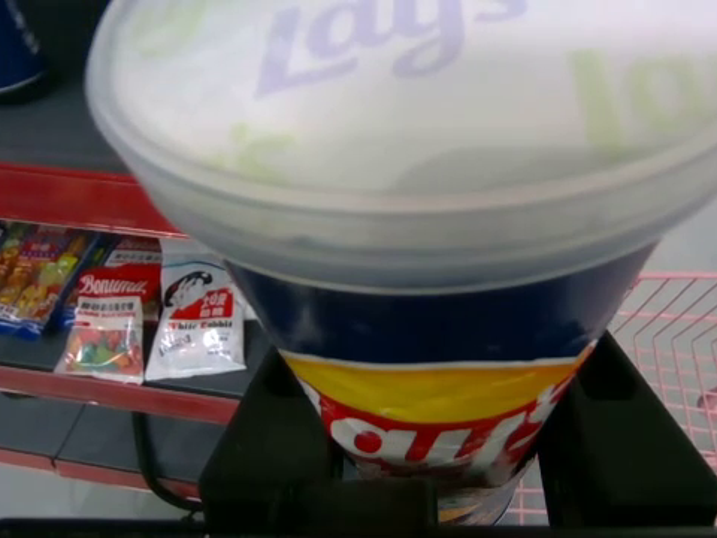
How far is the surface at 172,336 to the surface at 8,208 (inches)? 15.1
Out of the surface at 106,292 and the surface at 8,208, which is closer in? surface at 8,208
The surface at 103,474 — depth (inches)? 41.8
